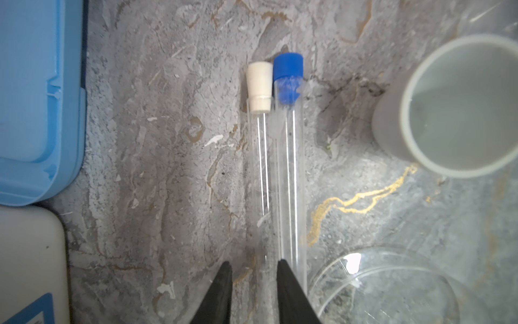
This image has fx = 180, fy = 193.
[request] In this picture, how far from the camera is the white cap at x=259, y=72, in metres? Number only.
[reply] 0.093
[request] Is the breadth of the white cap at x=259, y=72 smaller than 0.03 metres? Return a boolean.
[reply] true
